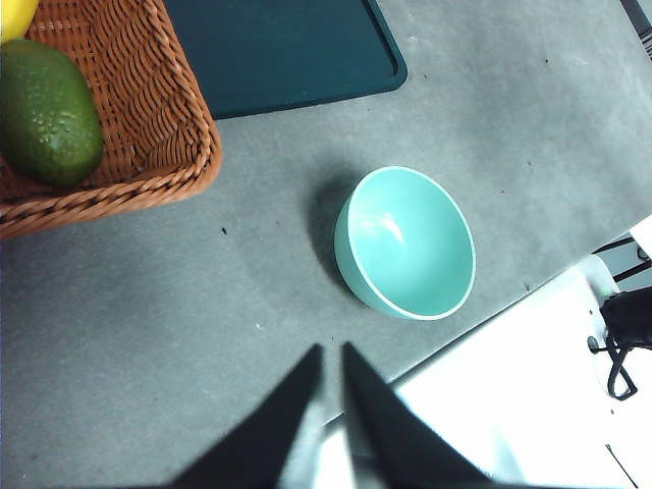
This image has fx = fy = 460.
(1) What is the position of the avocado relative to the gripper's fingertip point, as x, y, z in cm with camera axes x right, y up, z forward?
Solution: (-14.4, 8.7, 11.3)
